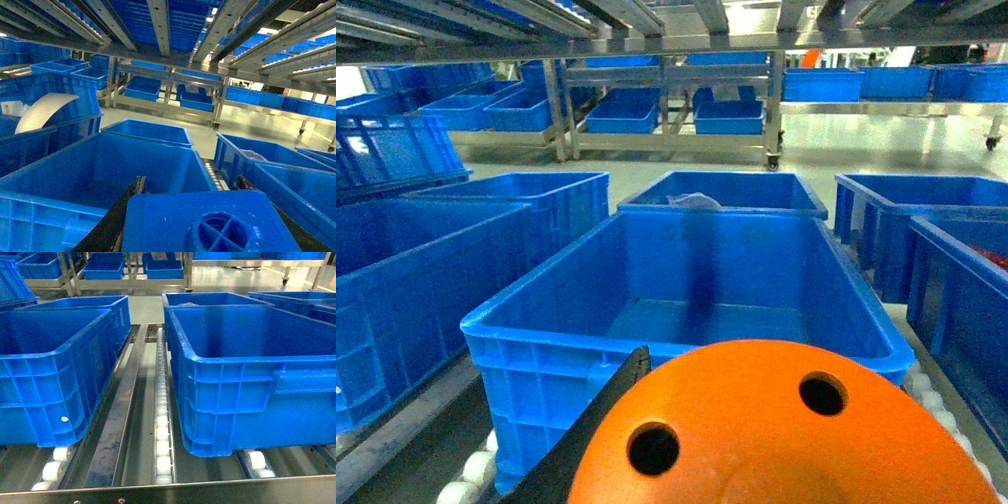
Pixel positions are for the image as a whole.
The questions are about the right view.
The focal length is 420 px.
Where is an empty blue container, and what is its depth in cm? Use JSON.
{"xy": [546, 337], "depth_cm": 29.3}
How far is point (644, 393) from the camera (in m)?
0.08
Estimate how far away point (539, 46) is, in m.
1.00
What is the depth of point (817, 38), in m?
0.89
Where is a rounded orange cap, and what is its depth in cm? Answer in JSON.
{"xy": [776, 432], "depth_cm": 6.6}
